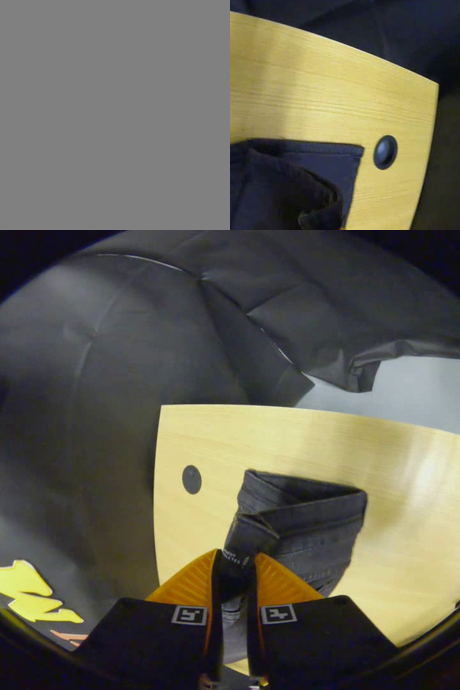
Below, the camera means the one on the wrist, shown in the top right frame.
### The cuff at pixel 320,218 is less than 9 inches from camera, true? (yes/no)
Yes.

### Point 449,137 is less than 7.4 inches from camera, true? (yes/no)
No.

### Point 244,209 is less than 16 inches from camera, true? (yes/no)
Yes.

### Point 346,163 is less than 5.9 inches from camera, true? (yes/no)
No.

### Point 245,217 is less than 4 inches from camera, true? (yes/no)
No.

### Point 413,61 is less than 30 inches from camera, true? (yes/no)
Yes.

